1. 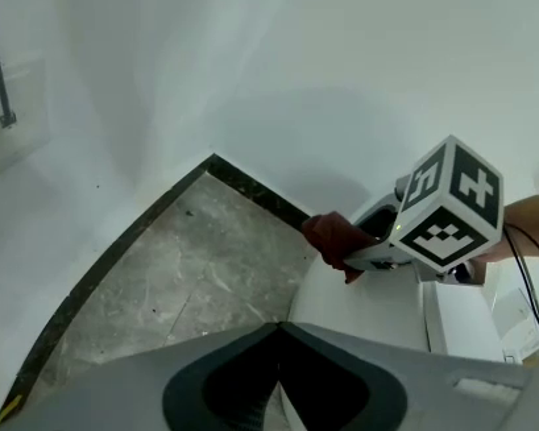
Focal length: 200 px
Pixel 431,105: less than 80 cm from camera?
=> Yes
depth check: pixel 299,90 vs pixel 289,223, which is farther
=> Pixel 289,223
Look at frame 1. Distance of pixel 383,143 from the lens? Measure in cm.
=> 54.9 cm
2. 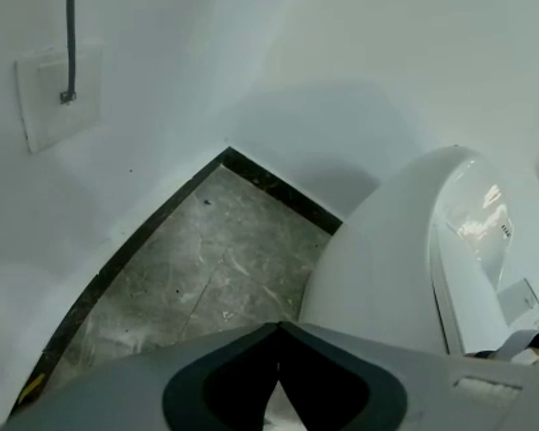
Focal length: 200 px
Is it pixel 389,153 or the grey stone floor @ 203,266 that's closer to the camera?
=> The grey stone floor @ 203,266
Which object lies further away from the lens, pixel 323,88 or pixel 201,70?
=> Pixel 323,88
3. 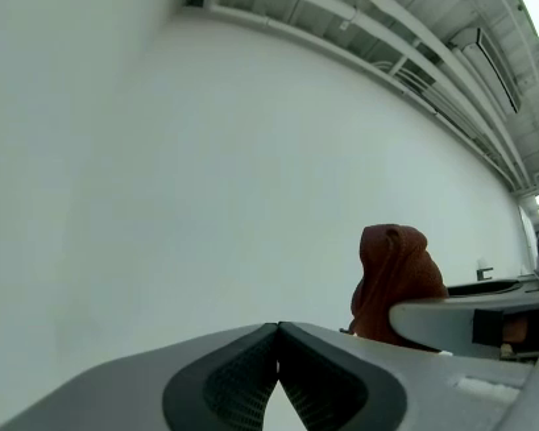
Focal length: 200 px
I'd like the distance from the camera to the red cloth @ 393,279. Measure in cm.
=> 12.9 cm
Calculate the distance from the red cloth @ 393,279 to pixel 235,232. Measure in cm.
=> 47.1 cm
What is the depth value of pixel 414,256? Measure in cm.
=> 12.1 cm
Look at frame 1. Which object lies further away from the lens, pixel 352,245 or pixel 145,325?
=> Pixel 145,325
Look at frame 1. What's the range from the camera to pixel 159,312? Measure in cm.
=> 40.5 cm
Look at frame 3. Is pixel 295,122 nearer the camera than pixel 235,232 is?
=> No
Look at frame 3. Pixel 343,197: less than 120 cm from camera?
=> Yes
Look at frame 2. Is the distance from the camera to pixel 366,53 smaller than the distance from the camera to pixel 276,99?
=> Yes
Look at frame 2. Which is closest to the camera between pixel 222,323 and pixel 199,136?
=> Pixel 222,323
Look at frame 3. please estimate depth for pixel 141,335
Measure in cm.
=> 40.1 cm
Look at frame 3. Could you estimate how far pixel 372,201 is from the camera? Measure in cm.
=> 77.6 cm
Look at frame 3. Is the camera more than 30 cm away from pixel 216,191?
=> Yes
